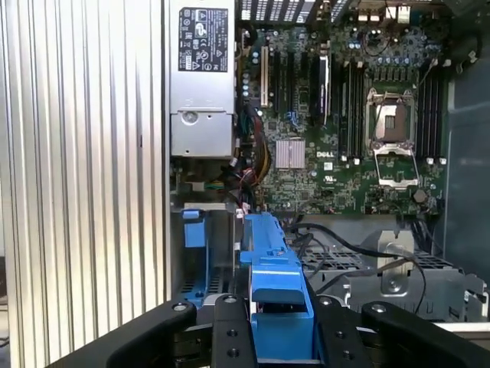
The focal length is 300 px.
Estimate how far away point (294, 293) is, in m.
0.106
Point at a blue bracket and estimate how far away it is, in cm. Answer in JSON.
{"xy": [283, 333], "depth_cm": 10.3}
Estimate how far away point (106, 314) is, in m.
0.502
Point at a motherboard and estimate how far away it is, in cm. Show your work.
Location: (347, 97)
Edge pixels: (342, 22), (342, 213)
Size in pixels = 213 - 22 = 191 px
Real size: about 29.5 cm
Distance from the camera = focal length * real size / size in pixels = 300 * 29.5 / 191 = 46.3 cm
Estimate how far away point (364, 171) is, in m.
0.478
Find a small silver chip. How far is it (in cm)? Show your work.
Location: (289, 151)
Edge pixels: (276, 154), (305, 154)
Size in pixels = 305 - 276 = 29 px
Real size: about 4.5 cm
Distance from the camera = focal length * real size / size in pixels = 300 * 4.5 / 29 = 46.6 cm
